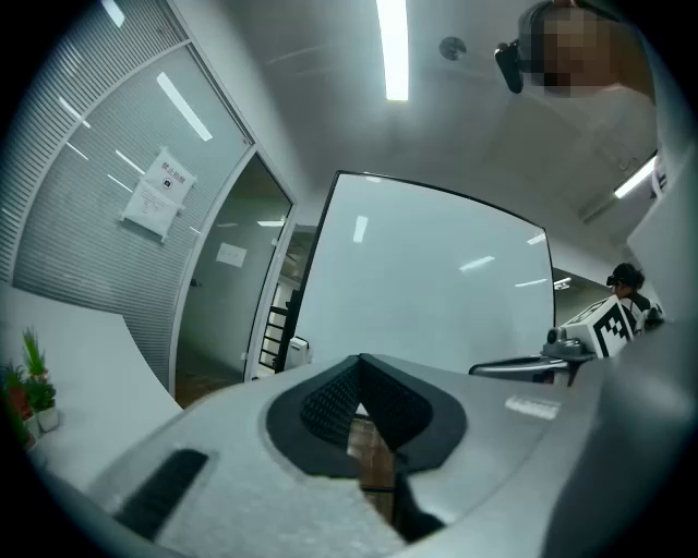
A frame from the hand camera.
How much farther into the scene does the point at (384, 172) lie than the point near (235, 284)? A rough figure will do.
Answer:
approximately 0.6 m
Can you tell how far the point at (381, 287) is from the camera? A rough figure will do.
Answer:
approximately 0.5 m
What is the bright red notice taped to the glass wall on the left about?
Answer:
The notices on the glass wall are white rather than bright red, and one has what looks like a no-photography message in Chinese.
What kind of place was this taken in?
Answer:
It looks like an indoor office or lab space with ceiling strip lights and glass partitions.
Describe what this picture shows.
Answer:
A fisheye view past a gripper with black textured fingers shows an indoor room with a big blank white panel, a glass partition with paper notices, small potted plants and people wearing head-mounted gear.
